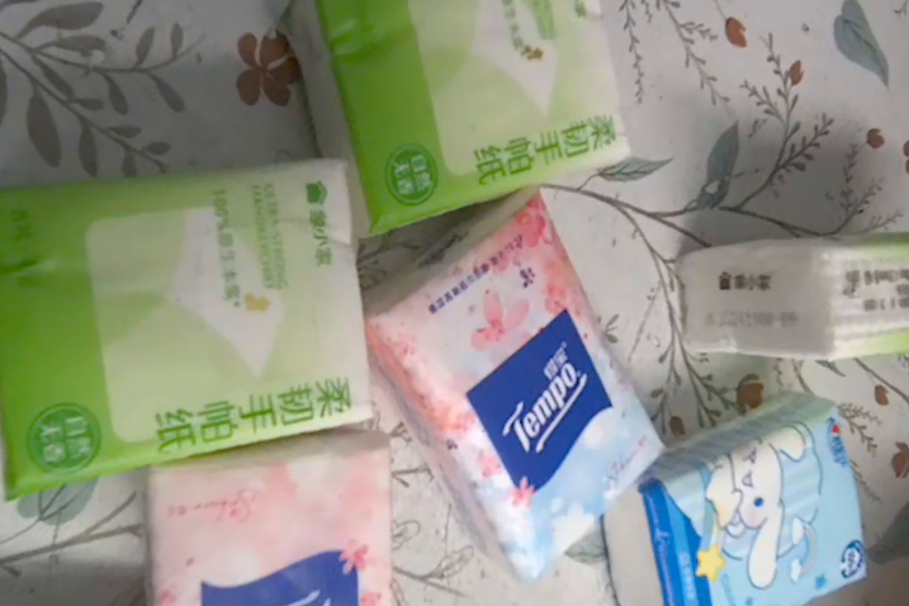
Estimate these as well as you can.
[INFO] camera-nearest of the green packet @ (175, 321) and the pink pocket tissue packet @ (530, 421): the green packet
[INFO] the pink pocket tissue packet @ (530, 421) aperture needed: 50 millimetres
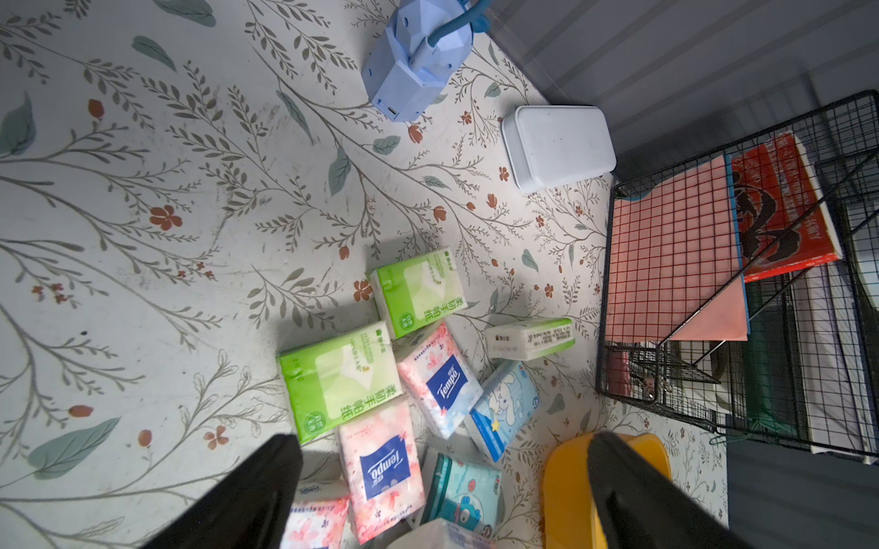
[INFO] the green packet @ (340, 374) aperture needed: 70 millimetres
